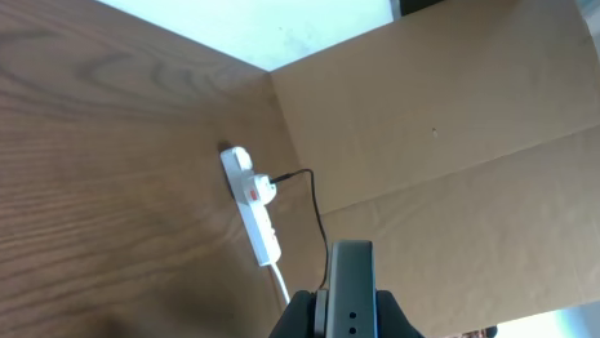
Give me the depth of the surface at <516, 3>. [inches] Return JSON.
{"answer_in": 36.4}
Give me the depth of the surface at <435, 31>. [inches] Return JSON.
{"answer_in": 39.1}
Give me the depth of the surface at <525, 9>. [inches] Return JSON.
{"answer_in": 36.2}
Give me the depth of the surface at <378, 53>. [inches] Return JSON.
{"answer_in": 41.1}
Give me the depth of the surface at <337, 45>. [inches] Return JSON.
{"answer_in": 42.4}
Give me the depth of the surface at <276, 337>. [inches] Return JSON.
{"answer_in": 2.8}
